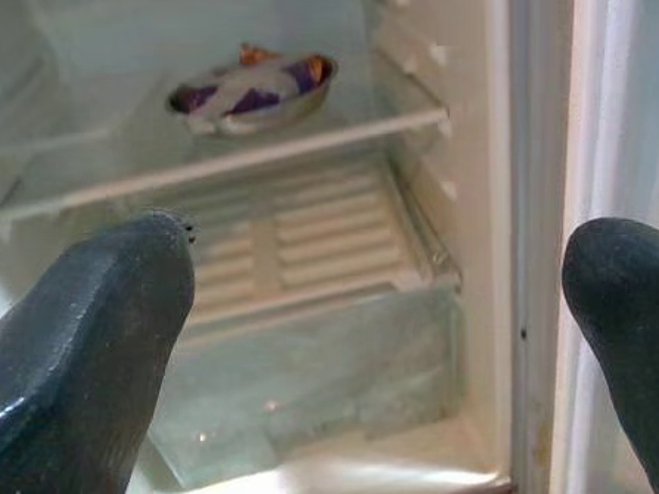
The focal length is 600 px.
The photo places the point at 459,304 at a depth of 61.2 cm.
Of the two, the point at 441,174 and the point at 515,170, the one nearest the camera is the point at 515,170.
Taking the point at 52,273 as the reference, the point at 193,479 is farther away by 62.7 cm.
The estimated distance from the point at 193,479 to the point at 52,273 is 68.9 cm.
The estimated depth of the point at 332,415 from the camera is 68.8 cm.
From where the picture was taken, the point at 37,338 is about 6.4 cm away.
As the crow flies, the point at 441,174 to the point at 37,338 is 51.7 cm.
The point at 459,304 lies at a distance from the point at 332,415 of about 19.7 cm.
